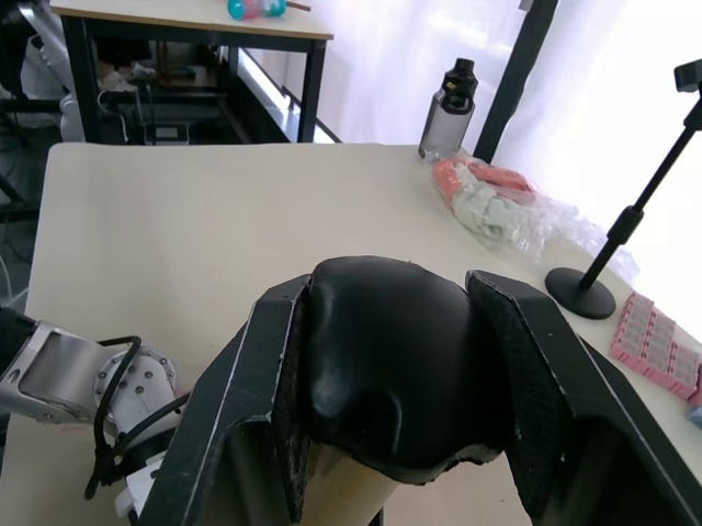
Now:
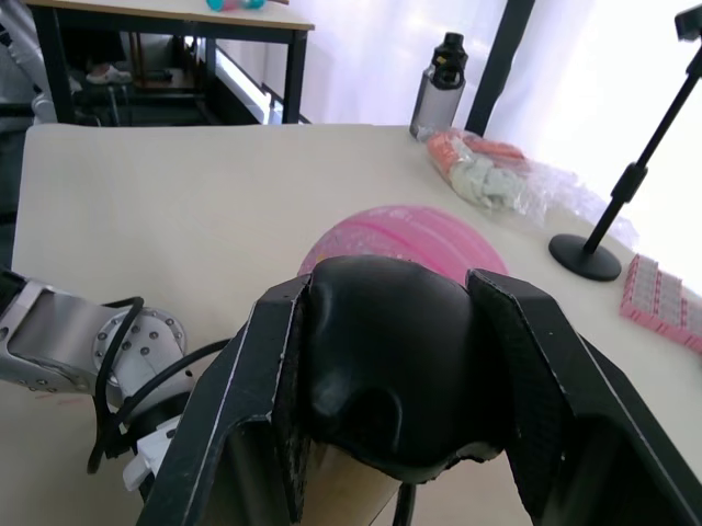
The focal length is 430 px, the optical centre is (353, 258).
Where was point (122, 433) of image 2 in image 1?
[116, 464]
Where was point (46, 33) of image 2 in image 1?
[74, 42]
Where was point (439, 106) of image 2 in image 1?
[447, 130]
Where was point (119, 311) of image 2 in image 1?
[118, 351]
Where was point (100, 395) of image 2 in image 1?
[98, 428]
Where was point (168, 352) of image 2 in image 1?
[160, 391]
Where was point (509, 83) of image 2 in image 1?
[521, 107]
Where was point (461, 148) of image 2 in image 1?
[465, 176]
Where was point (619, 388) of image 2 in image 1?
on the gripper
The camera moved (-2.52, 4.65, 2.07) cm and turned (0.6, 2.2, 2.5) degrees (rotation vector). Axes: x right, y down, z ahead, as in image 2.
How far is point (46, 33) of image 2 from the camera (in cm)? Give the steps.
Match in image 1: (74, 42)
Lens distortion: small
With the camera's turn undone = (74, 42) rotated by (-0.6, -2.2, -2.5) degrees = (42, 55)
Disparity in y = 55 − 33 = 22 px
Pixels from centre = 55 − 258 = -203 px
Depth = (focal length × move down − pixels from centre × move ahead) ÷ disparity = (430 × 4.65 − (-203) × 2.07) ÷ 22 = (1999.5 − (-420.21)) ÷ 22 = 2419.71 ÷ 22 = 110.0 cm
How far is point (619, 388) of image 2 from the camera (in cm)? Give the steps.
Match in image 1: it moves with the camera, so can't triangulate
Depth by eye ≈ 6.1 cm
